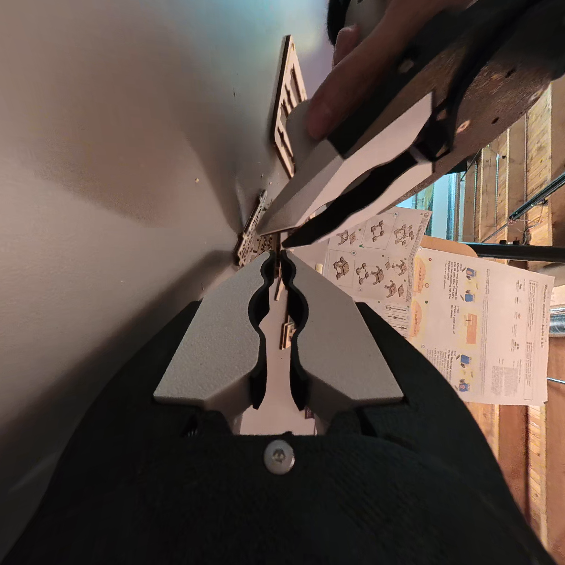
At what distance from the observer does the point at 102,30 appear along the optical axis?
0.225ft

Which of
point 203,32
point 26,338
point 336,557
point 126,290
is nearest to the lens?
point 336,557

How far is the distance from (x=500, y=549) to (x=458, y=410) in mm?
26

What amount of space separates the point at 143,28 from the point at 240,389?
114mm

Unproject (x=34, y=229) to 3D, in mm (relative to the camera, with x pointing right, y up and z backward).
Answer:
(-58, 12, -60)

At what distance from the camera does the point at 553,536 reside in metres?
3.226

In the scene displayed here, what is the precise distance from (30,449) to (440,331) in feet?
1.944

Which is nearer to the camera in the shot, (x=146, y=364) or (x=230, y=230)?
(x=146, y=364)

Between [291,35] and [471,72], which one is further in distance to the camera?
[291,35]

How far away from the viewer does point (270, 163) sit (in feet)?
0.616

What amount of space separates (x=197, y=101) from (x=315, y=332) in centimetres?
10.6

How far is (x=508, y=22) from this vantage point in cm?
9.1

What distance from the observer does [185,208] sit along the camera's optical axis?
0.108 m

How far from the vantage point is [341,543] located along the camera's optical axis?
0.041m

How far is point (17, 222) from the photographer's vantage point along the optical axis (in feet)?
0.186

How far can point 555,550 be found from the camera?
3.185 metres

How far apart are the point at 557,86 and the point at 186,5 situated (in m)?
6.093

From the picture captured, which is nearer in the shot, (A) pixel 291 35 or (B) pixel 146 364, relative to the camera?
(B) pixel 146 364

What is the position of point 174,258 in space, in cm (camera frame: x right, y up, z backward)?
(-4.4, 1.0, -10.5)

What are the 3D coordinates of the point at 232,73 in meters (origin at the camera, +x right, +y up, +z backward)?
(-0.026, 0.107, -0.130)

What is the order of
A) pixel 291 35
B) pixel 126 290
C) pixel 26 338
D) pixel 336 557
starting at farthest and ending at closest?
pixel 291 35 → pixel 126 290 → pixel 26 338 → pixel 336 557

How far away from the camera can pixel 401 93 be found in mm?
97

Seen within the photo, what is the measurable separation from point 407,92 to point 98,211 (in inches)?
4.56
